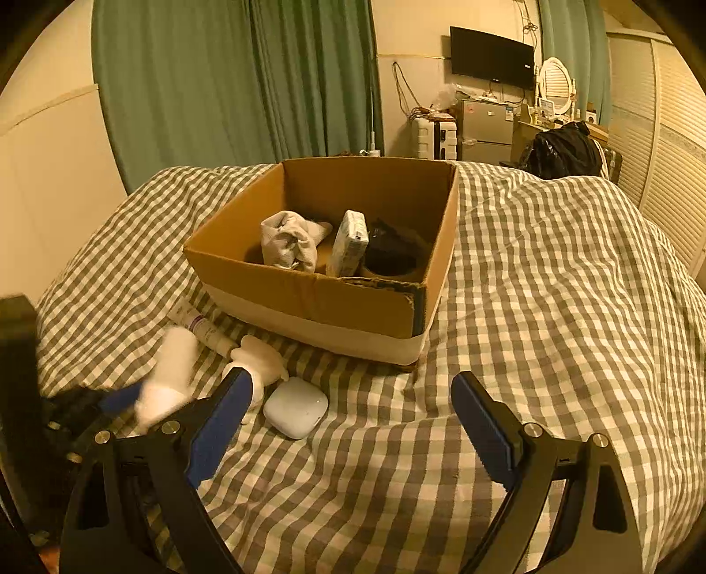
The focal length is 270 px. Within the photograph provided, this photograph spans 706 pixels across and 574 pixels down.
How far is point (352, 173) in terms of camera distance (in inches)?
11.76

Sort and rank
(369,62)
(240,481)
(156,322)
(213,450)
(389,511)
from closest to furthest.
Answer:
(213,450)
(389,511)
(240,481)
(156,322)
(369,62)

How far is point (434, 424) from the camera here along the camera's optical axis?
152 mm

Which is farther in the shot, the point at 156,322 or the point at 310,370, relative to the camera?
the point at 156,322

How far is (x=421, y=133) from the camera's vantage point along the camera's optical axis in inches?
59.17

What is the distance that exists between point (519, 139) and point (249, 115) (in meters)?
2.012

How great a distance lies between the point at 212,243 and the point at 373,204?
192 millimetres

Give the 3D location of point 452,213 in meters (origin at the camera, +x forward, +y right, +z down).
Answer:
(0.213, 0.084, -0.070)

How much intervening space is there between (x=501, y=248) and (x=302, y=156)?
222.6cm

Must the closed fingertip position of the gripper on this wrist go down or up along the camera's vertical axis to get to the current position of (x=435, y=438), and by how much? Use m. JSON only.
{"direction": "down", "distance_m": 0.049}

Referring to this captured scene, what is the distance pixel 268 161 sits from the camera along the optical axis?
1.944 meters

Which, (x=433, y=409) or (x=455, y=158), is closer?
(x=433, y=409)

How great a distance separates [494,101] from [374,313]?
6.762 feet

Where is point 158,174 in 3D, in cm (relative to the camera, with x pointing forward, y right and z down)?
(35.6, -34.5, -21.7)

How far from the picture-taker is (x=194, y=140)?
99.1 centimetres

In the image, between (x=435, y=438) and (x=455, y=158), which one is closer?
(x=435, y=438)

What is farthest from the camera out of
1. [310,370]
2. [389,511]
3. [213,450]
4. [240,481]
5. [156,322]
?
[156,322]

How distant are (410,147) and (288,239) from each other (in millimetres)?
2113

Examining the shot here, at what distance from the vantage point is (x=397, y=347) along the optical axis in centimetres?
19.4

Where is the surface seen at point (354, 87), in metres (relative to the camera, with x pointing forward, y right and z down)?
(1.713, 0.014, -1.672)

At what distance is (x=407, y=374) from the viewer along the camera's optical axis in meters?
0.217

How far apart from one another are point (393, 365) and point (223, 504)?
181 millimetres

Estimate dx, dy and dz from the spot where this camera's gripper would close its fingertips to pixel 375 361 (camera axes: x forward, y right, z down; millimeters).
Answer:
(100, 18, 19)

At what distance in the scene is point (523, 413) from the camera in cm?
12.9

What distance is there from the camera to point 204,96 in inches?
38.34

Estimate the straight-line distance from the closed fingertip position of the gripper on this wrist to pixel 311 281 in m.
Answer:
0.064

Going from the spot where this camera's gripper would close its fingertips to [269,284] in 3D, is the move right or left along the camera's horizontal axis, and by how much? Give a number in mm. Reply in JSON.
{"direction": "left", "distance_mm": 60}
